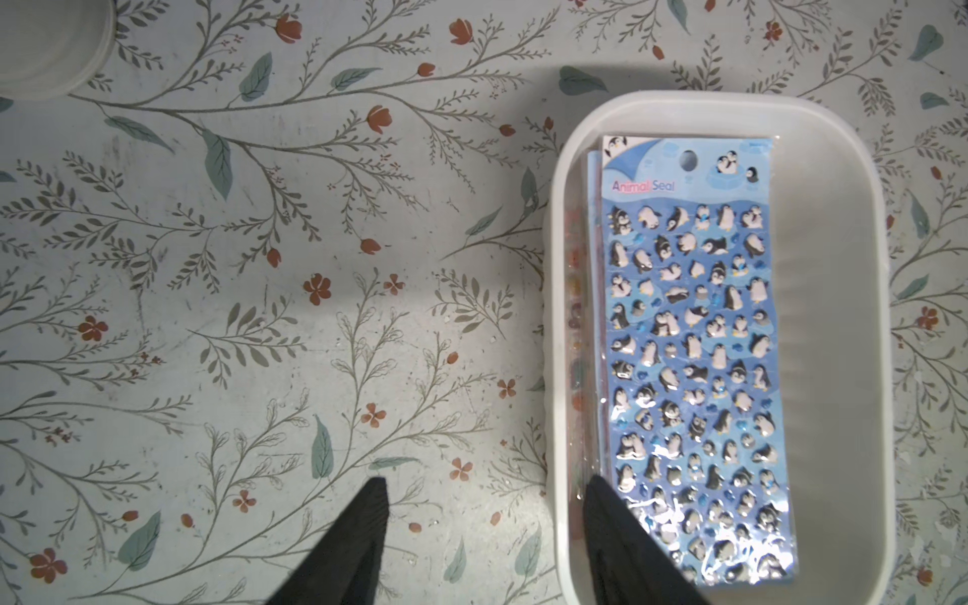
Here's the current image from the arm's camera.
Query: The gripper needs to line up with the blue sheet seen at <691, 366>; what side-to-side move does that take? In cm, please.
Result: 11 centimeters to the right.
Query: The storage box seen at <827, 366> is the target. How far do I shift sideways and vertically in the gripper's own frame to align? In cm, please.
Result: 18 centimeters to the right; 2 centimeters down.
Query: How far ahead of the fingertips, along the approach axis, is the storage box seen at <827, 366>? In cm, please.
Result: 9 centimeters.
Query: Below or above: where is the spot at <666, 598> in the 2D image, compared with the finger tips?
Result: Below.
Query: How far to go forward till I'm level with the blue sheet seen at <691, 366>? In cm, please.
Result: 8 centimeters.
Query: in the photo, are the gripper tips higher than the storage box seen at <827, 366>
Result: No.
